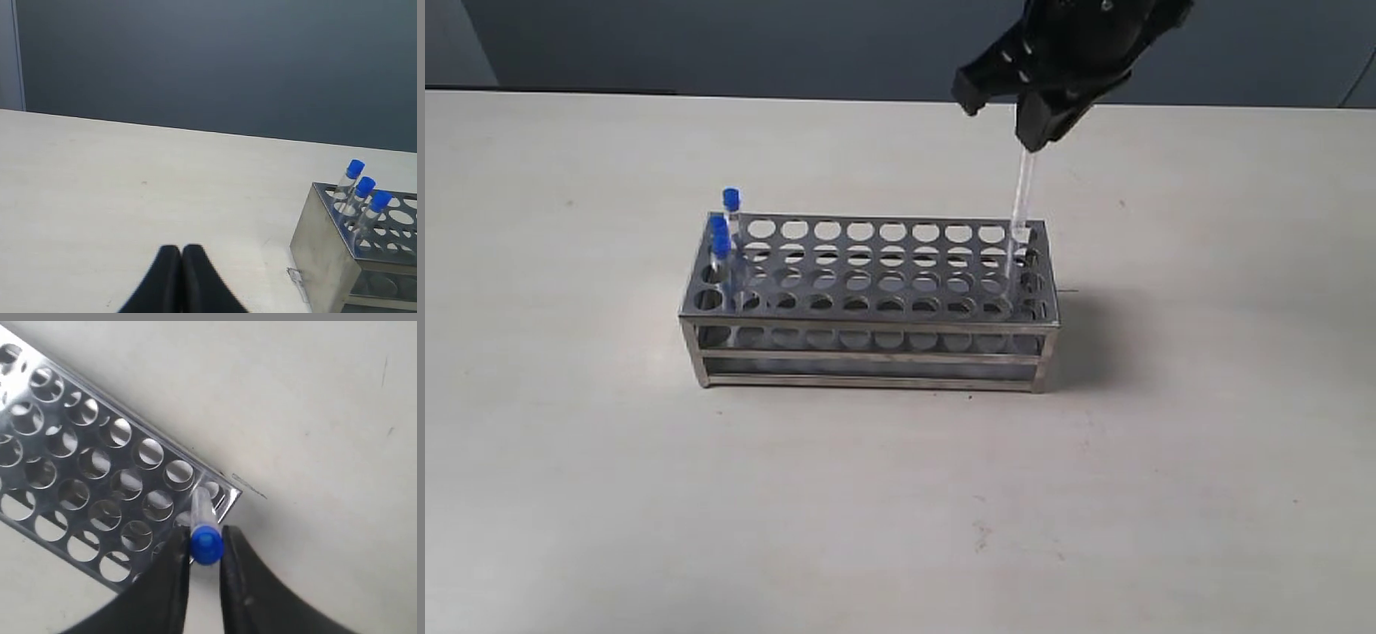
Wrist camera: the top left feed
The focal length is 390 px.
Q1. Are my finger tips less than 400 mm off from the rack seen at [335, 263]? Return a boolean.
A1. True

